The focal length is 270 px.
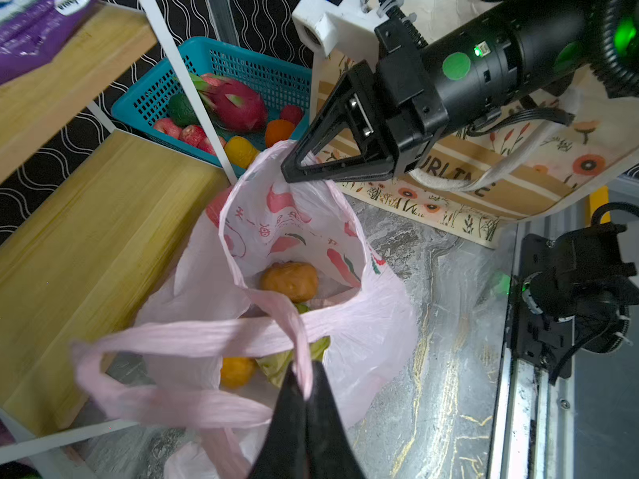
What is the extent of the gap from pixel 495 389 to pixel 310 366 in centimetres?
41.9

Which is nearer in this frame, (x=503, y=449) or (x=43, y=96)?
(x=43, y=96)

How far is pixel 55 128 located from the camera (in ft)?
0.487

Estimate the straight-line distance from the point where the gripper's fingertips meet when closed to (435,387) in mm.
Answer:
366

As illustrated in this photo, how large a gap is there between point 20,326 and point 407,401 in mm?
453

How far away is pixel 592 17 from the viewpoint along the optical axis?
146 mm

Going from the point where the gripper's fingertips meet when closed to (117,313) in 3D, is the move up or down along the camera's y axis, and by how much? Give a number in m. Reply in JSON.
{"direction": "down", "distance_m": 0.024}

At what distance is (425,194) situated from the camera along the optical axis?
437mm

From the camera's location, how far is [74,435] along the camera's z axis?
243 mm

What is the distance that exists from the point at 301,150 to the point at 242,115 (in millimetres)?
375

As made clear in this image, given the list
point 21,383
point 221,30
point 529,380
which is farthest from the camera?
point 221,30

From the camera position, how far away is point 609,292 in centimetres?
30.8

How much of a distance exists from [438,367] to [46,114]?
0.477 meters

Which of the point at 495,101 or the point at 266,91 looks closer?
the point at 495,101

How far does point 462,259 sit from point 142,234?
47.5cm

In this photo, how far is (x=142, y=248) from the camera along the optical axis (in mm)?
294

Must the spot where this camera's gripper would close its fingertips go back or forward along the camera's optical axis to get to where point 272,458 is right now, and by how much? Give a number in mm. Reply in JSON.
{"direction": "back", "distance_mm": 38}

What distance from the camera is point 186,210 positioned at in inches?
12.35

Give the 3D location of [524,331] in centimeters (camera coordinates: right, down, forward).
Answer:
(29.7, 12.4, 40.9)

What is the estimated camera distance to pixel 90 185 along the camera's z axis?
328mm

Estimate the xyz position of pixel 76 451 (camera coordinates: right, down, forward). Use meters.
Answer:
(-0.318, 0.259, 0.353)

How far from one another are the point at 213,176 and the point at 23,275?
0.224m

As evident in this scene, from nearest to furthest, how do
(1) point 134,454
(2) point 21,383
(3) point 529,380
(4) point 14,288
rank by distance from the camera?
1. (2) point 21,383
2. (4) point 14,288
3. (1) point 134,454
4. (3) point 529,380

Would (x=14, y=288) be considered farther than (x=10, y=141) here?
Yes

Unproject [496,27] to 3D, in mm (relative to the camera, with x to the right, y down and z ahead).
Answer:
(104, -117, 155)

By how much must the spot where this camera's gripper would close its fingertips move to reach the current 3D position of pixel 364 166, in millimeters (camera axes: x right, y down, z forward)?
(34, -92, 81)

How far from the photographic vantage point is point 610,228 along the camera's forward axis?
1.026ft
